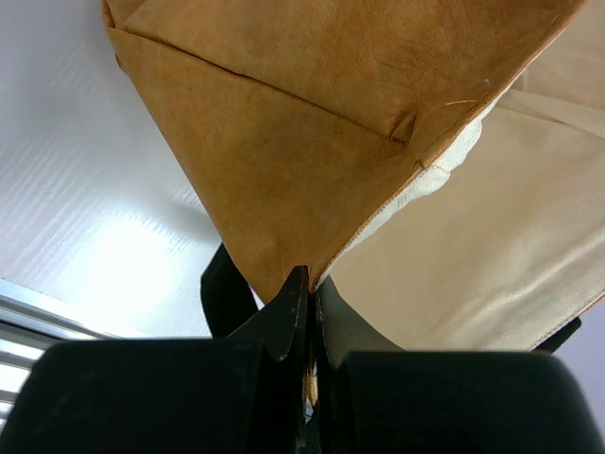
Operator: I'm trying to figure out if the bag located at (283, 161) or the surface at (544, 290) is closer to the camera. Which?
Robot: The bag located at (283, 161).
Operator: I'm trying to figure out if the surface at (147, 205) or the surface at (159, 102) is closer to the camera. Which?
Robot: The surface at (159, 102).
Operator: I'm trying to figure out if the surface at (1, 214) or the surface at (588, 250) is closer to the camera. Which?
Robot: The surface at (588, 250).
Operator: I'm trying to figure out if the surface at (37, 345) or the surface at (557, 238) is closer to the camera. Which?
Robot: The surface at (557, 238).
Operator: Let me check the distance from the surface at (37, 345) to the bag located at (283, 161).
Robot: Around 0.280 meters.
